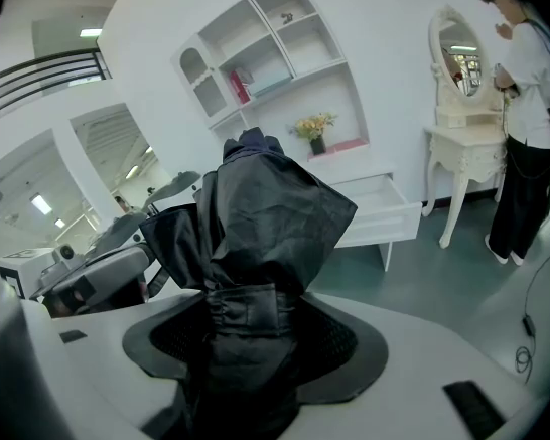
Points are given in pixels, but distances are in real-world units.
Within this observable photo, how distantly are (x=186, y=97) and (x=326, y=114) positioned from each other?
4.010ft

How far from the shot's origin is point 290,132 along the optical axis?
103.4cm

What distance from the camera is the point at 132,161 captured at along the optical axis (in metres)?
3.405

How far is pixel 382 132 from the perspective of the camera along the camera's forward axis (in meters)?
0.882

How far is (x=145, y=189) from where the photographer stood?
4.236 metres

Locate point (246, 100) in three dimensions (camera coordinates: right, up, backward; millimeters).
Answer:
(-175, 808, -851)

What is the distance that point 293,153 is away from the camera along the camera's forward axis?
1.174 meters

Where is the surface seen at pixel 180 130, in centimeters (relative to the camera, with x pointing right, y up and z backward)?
(-94.1, 92.3, -123.8)

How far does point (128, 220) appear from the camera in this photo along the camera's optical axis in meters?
0.746

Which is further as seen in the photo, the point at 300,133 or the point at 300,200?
the point at 300,133

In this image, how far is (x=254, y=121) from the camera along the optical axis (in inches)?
38.86

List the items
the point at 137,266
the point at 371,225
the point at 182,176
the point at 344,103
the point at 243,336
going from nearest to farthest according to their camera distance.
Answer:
1. the point at 243,336
2. the point at 137,266
3. the point at 371,225
4. the point at 344,103
5. the point at 182,176

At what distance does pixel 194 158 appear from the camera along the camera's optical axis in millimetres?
1422

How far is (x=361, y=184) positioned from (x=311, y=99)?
71.9 centimetres

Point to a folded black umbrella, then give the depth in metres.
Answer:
(264, 250), 0.087 metres

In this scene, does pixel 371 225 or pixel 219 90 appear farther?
pixel 219 90

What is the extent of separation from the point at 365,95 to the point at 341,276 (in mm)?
1194

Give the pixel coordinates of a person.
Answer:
(531, 110)

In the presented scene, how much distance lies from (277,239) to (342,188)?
72.0 cm
